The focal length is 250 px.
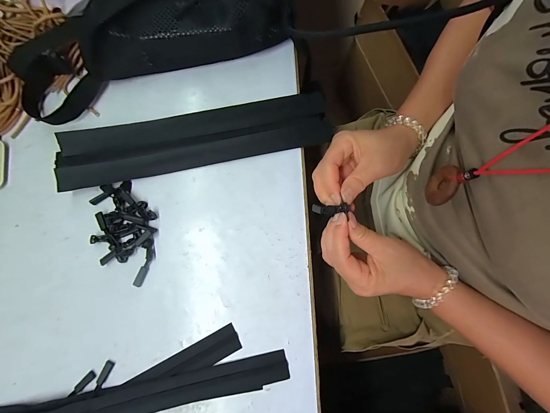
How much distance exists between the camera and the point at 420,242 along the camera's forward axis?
11.92 inches

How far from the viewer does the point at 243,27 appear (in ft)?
1.038

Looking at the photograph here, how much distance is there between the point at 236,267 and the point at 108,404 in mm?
198

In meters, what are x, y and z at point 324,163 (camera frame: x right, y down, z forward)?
(0.054, -0.047, 0.277)

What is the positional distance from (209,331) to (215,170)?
0.197 meters

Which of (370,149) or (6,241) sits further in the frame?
(6,241)

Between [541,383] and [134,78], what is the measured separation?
0.566m

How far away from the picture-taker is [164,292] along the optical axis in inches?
11.98

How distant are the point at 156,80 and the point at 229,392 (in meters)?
0.410

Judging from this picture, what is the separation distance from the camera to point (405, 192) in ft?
1.008

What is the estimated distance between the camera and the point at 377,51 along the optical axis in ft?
2.958

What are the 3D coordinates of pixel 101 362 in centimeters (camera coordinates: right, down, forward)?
(-19.9, 17.9, 29.0)

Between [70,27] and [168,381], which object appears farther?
[70,27]

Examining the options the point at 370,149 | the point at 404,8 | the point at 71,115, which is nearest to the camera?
the point at 370,149

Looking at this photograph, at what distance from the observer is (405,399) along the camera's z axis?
2.391ft

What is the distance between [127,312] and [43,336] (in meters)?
0.099

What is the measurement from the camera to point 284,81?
35.7 centimetres

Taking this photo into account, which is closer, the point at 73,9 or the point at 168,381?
the point at 168,381

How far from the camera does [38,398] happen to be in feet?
0.922

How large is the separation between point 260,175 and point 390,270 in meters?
0.189

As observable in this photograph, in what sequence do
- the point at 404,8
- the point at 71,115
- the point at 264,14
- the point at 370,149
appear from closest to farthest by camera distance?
the point at 370,149 < the point at 264,14 < the point at 71,115 < the point at 404,8

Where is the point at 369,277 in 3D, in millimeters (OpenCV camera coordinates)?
(95, 72, 255)

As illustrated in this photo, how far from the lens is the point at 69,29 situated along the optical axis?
1.134 feet
